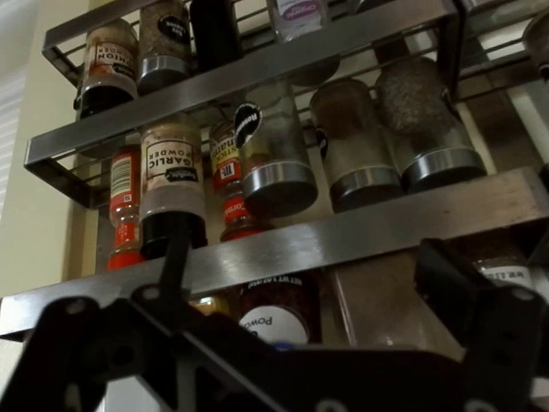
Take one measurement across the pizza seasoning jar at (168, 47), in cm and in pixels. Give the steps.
Real size: about 4.0 cm
Edge pixels: (139, 46), (190, 48)
Size in the image = sqrt((190 - 139)^2 + (48 - 46)^2) = 51 px
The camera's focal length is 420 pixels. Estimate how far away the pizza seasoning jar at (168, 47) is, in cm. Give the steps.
Distance from the camera = focal length * real size / size in the image = 420 * 4.0 / 51 = 32.9 cm
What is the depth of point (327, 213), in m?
0.277
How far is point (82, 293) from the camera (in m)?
0.247
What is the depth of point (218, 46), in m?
0.321
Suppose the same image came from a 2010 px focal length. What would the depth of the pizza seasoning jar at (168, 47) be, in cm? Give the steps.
Distance from the camera = focal length * real size / size in the image = 2010 * 4.0 / 51 = 157.6 cm
